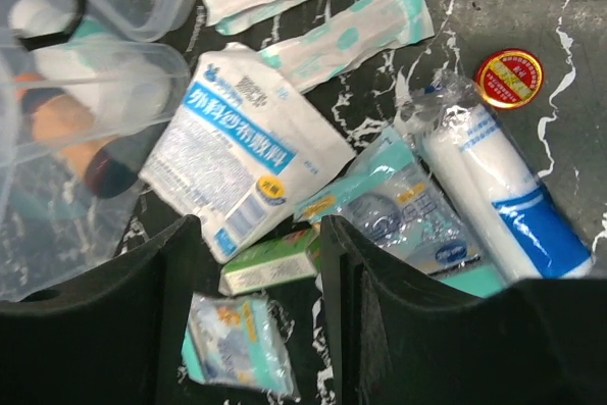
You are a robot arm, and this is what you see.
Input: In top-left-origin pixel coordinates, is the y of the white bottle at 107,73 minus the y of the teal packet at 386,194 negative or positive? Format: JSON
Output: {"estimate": "negative"}
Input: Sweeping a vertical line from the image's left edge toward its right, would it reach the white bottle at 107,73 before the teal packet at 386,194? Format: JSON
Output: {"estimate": "yes"}
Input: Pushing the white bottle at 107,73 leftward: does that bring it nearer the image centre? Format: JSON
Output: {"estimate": "no"}
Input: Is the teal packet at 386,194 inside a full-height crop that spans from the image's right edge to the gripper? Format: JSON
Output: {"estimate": "yes"}
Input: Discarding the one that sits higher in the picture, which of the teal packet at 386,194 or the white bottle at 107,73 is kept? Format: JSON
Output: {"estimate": "the teal packet"}
